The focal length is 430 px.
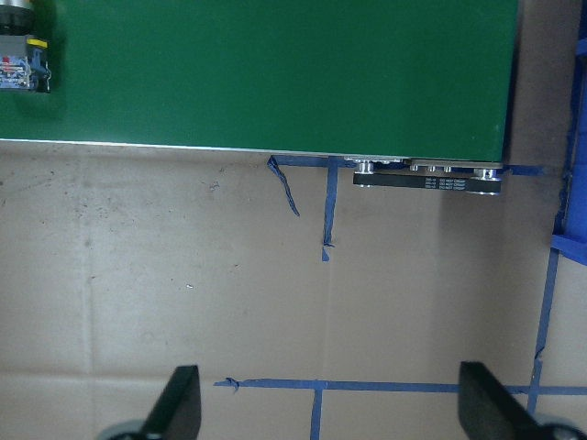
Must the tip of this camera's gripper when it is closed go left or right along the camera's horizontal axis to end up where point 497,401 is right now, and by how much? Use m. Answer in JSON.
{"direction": "right", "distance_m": 0.044}

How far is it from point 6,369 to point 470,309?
1.636ft

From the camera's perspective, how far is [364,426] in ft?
1.549

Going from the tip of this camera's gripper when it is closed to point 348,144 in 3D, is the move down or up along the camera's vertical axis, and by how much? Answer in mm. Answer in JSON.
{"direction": "up", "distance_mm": 120}

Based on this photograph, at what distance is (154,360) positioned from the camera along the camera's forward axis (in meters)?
0.455

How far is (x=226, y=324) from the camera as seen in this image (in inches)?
17.74

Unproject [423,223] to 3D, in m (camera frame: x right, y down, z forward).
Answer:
(0.131, 0.003, 0.437)

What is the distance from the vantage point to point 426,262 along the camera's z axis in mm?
444

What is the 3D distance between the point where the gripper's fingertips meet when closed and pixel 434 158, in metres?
0.247

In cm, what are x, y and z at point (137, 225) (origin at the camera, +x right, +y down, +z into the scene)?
(-16.0, 0.5, 43.2)

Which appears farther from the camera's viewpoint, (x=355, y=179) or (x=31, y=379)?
(x=31, y=379)

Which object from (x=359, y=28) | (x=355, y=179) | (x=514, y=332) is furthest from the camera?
(x=514, y=332)

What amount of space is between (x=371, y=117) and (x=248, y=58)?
0.111m

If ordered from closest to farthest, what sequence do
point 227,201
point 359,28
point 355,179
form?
point 359,28
point 355,179
point 227,201

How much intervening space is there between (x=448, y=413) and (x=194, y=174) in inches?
14.88

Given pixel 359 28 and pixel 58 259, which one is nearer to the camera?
pixel 359 28

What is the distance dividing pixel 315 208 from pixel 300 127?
0.345 ft

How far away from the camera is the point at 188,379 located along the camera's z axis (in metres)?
0.133

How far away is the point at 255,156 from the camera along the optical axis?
1.388 ft

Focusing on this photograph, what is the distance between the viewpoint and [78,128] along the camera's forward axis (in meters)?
0.346

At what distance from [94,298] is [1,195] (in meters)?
0.137

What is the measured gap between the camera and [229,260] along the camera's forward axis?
1.443ft

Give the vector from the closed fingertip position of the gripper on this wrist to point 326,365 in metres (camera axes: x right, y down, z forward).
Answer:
(0.022, 0.099, 0.300)

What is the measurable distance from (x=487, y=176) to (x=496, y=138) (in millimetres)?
32

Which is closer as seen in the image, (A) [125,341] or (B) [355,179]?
(B) [355,179]

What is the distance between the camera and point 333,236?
0.438 m

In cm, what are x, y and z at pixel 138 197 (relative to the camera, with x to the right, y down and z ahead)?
(-15.8, -2.3, 42.7)
